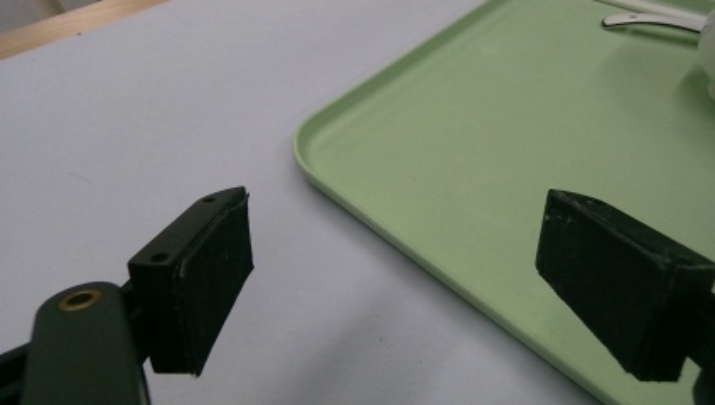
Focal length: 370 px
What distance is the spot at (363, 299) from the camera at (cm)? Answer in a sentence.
The picture puts the spot at (363, 299) at a depth of 16.8 centimeters.
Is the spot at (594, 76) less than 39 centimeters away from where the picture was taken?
Yes.
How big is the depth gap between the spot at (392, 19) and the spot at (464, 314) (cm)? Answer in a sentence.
The depth of the spot at (392, 19) exceeds that of the spot at (464, 314) by 15.6 centimeters.
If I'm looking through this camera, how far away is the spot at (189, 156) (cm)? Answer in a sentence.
The z-distance from the camera to the spot at (189, 156) is 22.0 centimeters.
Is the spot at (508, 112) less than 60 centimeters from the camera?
Yes.
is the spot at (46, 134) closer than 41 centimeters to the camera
Yes.
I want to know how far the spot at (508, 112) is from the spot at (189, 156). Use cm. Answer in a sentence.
The distance from the spot at (508, 112) to the spot at (189, 156) is 20.5 centimeters.
